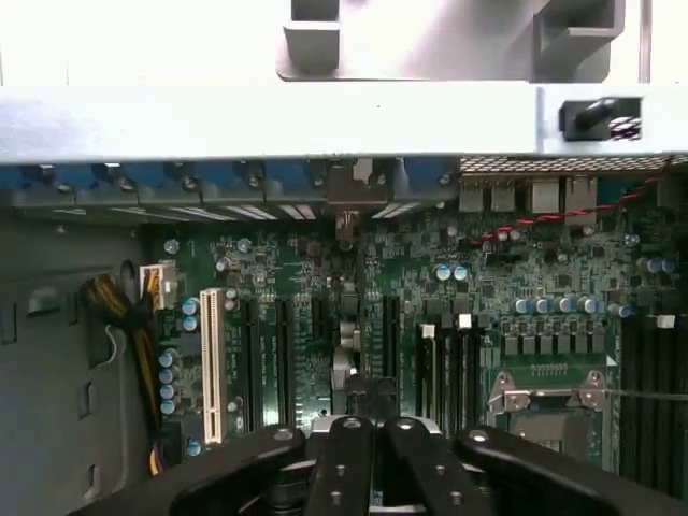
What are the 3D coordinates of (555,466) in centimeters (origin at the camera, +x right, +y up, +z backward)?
(4.5, -4.3, -8.8)

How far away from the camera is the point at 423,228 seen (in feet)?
0.81

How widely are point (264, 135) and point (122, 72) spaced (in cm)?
21.4

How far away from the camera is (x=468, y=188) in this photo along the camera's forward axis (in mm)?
230

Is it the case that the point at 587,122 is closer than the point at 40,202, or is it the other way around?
the point at 587,122

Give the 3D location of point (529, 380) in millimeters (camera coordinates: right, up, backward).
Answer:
(111, -69, -250)

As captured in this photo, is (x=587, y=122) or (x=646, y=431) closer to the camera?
(x=587, y=122)

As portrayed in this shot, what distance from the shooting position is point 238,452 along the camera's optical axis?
0.305 ft

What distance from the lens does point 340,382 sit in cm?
23.3

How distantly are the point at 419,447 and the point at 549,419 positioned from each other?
19.3 cm

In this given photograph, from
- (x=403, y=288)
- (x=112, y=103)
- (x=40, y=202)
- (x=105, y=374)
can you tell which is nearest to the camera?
(x=112, y=103)

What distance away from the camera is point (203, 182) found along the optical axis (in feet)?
0.44

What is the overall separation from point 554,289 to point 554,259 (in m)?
0.02

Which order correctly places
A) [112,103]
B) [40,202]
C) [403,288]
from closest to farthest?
[112,103], [40,202], [403,288]

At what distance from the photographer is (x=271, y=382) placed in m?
0.24

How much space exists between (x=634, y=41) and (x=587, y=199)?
131 millimetres

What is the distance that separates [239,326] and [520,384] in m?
0.17

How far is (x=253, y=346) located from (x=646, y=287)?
23.6 centimetres

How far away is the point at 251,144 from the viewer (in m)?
0.09

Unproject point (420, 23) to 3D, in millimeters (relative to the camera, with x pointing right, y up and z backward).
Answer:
(47, 146, -255)

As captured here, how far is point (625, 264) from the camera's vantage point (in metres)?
0.25

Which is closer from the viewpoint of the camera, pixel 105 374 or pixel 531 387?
pixel 105 374

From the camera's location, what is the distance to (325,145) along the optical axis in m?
0.10
